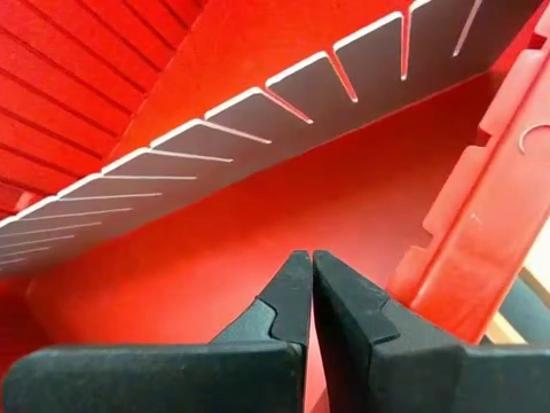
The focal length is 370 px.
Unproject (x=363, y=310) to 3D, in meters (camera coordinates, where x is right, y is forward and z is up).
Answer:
(0.017, 0.069, -0.019)

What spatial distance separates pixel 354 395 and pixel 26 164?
11.20 inches

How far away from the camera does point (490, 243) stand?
92 millimetres

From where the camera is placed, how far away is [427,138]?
21.9 centimetres

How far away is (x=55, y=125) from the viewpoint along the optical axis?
0.870 ft

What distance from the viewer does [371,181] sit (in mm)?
228

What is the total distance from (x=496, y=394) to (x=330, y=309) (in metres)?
0.047

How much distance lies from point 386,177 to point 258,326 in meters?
0.181

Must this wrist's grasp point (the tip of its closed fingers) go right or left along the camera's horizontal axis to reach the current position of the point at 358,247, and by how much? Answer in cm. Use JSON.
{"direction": "right", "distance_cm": 3.8}

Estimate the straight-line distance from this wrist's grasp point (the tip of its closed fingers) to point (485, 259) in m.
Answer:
0.044

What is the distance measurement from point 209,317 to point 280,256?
0.064 meters

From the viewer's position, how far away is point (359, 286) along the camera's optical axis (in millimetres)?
80

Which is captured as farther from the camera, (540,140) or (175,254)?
(175,254)

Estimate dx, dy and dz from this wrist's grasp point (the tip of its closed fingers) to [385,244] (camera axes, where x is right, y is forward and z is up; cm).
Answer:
(5.3, 11.0, -0.4)

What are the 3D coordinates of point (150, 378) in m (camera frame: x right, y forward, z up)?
(-0.012, 0.035, -0.016)

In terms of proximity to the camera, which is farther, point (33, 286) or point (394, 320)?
point (33, 286)

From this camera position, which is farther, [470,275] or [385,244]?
[385,244]

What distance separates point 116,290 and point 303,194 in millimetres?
158

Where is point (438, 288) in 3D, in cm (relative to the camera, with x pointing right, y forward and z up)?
(4.2, 9.4, -2.1)

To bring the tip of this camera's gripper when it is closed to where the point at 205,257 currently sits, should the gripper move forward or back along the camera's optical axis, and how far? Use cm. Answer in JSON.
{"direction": "forward", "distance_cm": 15.0}

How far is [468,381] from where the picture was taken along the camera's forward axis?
35mm

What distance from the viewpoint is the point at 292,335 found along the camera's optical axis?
6.0 centimetres

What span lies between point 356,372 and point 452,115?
194 millimetres

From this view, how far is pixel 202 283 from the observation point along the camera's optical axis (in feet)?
0.845

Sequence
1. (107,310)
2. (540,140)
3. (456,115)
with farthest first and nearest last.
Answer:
1. (107,310)
2. (456,115)
3. (540,140)

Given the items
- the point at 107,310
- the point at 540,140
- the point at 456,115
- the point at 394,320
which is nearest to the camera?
the point at 394,320

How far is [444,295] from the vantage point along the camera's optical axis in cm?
9.4
